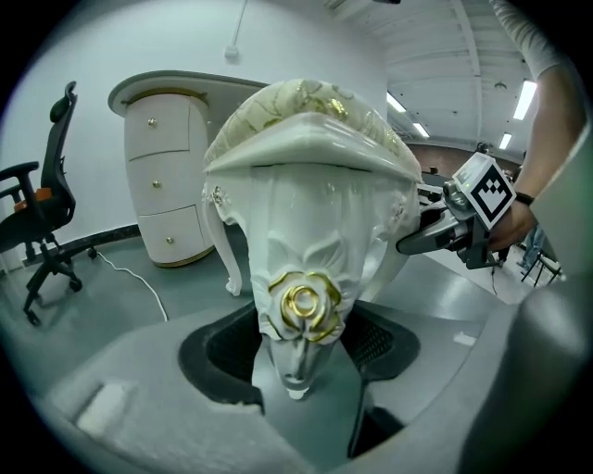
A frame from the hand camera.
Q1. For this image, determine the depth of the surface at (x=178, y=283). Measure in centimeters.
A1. 46.7 centimetres

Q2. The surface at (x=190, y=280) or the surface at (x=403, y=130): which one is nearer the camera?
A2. the surface at (x=190, y=280)

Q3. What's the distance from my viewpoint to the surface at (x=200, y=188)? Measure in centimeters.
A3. 53.3 centimetres

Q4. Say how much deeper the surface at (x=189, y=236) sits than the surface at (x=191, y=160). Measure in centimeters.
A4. 8.3 centimetres

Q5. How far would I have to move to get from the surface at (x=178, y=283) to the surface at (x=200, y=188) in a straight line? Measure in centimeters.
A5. 42.1 centimetres

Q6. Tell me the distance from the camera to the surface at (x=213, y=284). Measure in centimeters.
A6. 48.9 centimetres

